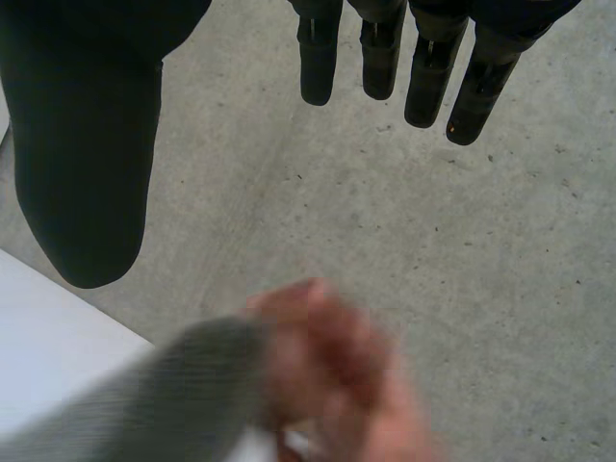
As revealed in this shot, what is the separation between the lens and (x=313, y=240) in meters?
0.704

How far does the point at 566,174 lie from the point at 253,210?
1.798 feet

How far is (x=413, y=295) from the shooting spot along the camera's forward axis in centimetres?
66.7

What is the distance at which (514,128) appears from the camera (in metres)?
0.647

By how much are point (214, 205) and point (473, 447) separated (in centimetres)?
63.2

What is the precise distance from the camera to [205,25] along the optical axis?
765 mm

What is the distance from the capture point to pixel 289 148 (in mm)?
720

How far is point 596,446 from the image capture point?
1.983ft

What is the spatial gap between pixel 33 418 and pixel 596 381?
2.686 feet

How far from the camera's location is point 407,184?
0.676 metres

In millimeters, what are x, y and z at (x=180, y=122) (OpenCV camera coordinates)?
(-251, -213, 765)

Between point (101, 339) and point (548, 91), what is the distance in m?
0.901

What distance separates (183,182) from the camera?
2.491 ft

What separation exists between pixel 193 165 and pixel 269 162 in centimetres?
15.5

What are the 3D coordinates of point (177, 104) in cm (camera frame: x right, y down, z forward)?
(-25.8, -25.1, 76.9)

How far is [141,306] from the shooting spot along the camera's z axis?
2.513ft

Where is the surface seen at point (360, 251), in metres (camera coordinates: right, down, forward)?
(0.101, 0.043, 0.687)

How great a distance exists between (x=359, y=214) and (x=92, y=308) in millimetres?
575
